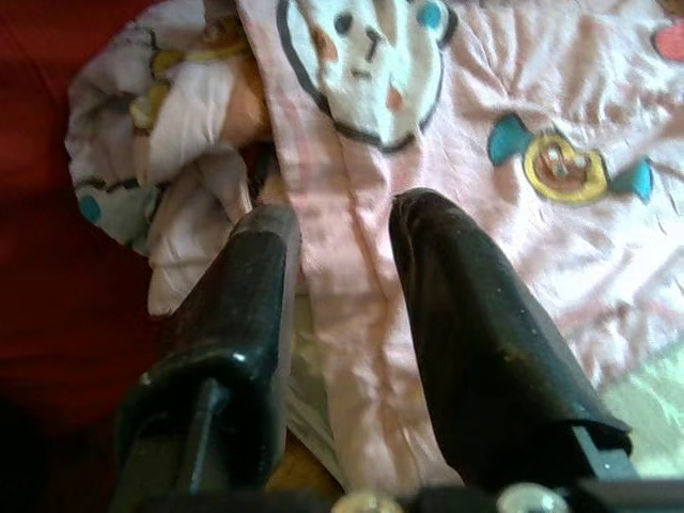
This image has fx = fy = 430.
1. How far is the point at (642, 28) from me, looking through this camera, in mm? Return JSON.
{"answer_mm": 422}
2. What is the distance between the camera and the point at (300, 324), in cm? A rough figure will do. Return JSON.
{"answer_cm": 34}
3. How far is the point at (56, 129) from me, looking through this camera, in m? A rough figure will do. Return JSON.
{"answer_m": 0.42}
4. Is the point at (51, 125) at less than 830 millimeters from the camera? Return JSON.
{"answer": true}
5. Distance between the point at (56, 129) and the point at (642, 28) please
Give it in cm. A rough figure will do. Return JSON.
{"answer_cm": 60}
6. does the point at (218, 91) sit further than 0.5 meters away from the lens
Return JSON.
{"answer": false}
